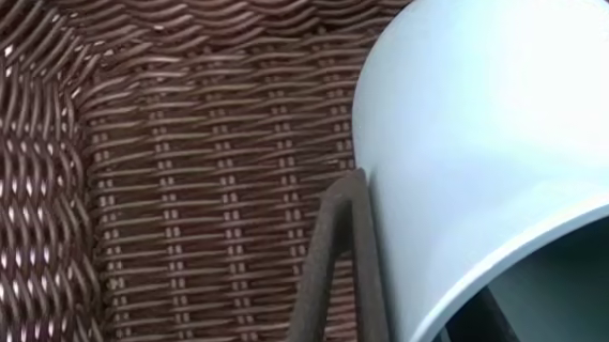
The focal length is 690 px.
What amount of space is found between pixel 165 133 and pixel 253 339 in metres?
0.077

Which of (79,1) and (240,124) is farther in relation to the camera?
(240,124)

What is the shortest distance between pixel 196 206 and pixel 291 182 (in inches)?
1.33

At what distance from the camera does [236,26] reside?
238mm

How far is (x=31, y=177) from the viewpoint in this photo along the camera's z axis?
0.214m

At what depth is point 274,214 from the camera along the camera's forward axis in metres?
0.236

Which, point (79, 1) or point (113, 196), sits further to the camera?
point (113, 196)

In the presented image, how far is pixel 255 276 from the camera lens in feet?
0.763

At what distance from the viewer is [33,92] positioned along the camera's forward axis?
22.1 centimetres

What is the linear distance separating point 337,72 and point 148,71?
0.066 m

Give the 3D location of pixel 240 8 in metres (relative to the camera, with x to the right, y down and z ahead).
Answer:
(-0.021, -0.053, 0.230)

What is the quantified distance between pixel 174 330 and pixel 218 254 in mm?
30

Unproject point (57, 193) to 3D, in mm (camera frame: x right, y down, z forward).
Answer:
(-79, 8, 223)

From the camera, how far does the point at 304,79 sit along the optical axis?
0.798 ft

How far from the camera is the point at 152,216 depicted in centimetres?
23.9

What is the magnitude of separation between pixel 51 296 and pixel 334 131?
0.106 m

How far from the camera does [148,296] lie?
235 millimetres

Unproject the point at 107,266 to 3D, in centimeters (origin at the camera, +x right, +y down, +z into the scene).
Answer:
(-6.8, 3.3, 23.8)

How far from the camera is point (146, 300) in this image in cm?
23.5
